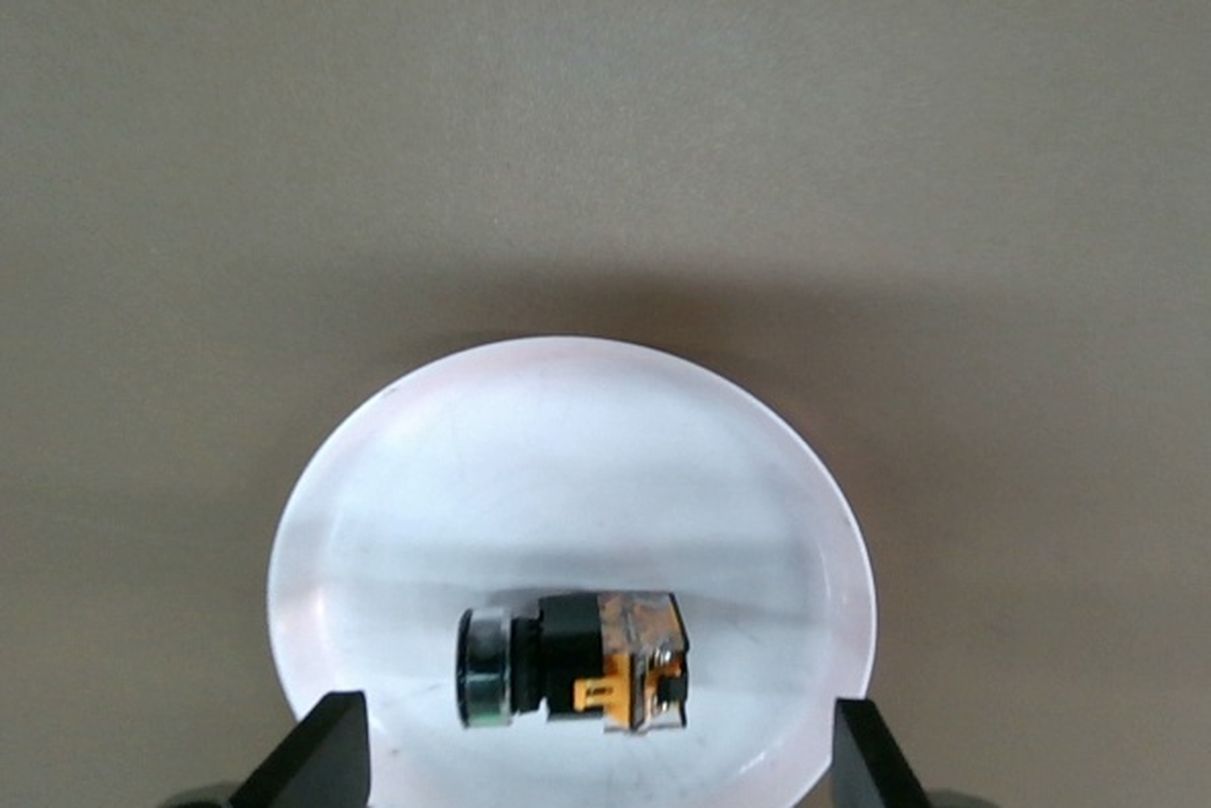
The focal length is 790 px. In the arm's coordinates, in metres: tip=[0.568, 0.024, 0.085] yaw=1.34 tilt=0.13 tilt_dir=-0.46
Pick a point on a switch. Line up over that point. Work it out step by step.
Switch: pixel (575, 663)
Spot straight below the gripper: (630, 550)
Gap right in the image ≈ -0.015 m
Gap up in the image ≈ -0.020 m
Image right, in the arm's axes = (cos(yaw), sin(yaw)) = (cos(1.34), sin(1.34)) = (0.229, 0.973)
Image up, in the arm's axes = (-sin(yaw), cos(yaw)) = (-0.973, 0.229)
Move = gap right × image right + gap up × image up = -0.015 × (0.229, 0.973) + (-0.020) × (-0.973, 0.229) = (0.016, -0.019) m
New position = tip + move = (0.568, 0.024) + (0.016, -0.019) = (0.584, 0.005) m
Distance to move = √(0.016² + (-0.019)²) = 0.025 m
Lined up to begin with (within 0.02 m)? 0.025 ≥ 0.02, so no
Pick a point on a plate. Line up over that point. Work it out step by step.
Plate: pixel (575, 449)
Spot straight below the gripper: (630, 550)
Gap right in the image ≈ -0.016 m
Gap up in the image ≈ 0.033 m
Image right, in the arm's axes = (cos(yaw), sin(yaw)) = (cos(1.34), sin(1.34)) = (0.229, 0.973)
Image up, in the arm's axes = (-sin(yaw), cos(yaw)) = (-0.973, 0.229)
Move = gap right × image right + gap up × image up = -0.016 × (0.229, 0.973) + 0.033 × (-0.973, 0.229) = (-0.036, -0.008) m
New position = tip + move = (0.568, 0.024) + (-0.036, -0.008) = (0.532, 0.016) m
Distance to move = √((-0.036)² + (-0.008)²) = 0.037 m
Lined up to begin with (within 0.02 m)? 0.037 ≥ 0.02, so no
